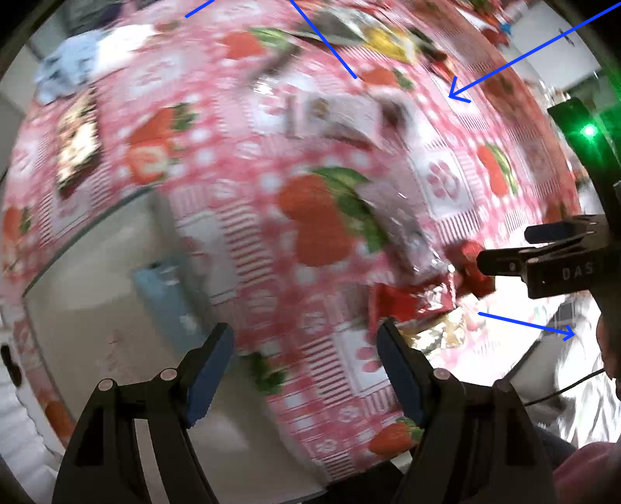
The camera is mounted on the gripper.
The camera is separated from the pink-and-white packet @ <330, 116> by 6.9 inches.
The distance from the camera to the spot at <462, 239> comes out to 8.0 inches.
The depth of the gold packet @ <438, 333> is 7.5 inches.
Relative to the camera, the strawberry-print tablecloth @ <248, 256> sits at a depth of 6.9 inches.
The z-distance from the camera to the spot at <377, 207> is 7.5 inches.
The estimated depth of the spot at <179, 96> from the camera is 6.8 inches.
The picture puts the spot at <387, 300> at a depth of 6.9 inches.
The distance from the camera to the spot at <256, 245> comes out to 7.0 inches.
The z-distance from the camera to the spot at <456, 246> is 8.0 inches.
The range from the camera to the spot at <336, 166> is 7.5 inches.
